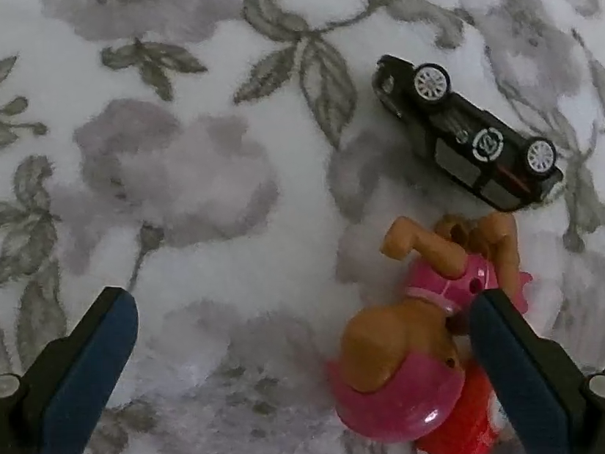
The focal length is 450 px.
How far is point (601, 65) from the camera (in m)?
0.186
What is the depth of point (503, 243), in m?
0.133
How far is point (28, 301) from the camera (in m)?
0.119
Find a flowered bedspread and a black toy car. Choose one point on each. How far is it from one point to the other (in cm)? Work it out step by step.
Flowered bedspread: at (55, 26), depth ≈ 14.3 cm
Black toy car: at (507, 168), depth ≈ 13.4 cm
Offset across the image ≈ 16.6 cm
Depth offset = 14.3 - 13.4 = 0.9 cm
Distance = √(offset across the image² + depth offset²) = √(16.6² + 0.9²) = 16.6 cm
